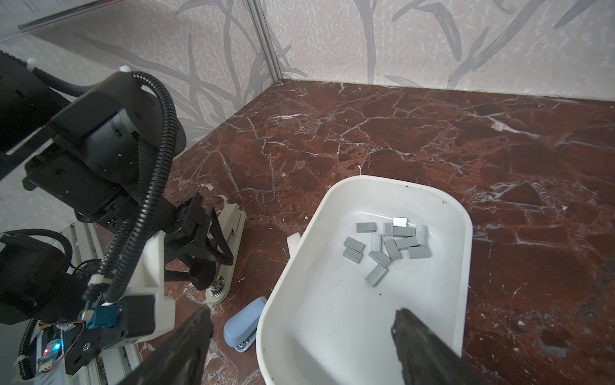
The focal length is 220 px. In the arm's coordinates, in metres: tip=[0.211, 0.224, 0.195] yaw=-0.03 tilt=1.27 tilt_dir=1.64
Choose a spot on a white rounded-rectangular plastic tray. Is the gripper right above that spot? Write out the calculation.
White rounded-rectangular plastic tray: at (323, 334)
Going straight down, the gripper lands at: (350, 378)
Gap right in the image ≈ -0.024 m
Gap up in the image ≈ 0.037 m
Image right, in the arm's axes = (cos(yaw), sin(yaw)) = (cos(-0.03), sin(-0.03)) = (1.000, -0.030)
Image up, in the arm's axes = (-sin(yaw), cos(yaw)) = (0.030, 1.000)
Move = gap right × image right + gap up × image up = -0.024 × (1.000, -0.030) + 0.037 × (0.030, 1.000) = (-0.023, 0.038) m
New position = tip + move = (0.211, 0.224) + (-0.023, 0.038) = (0.188, 0.262) m
Length of the move = √((-0.023)² + 0.038²) = 0.044 m
Lined up (within 0.02 m)? 0.044 ≥ 0.02, so no
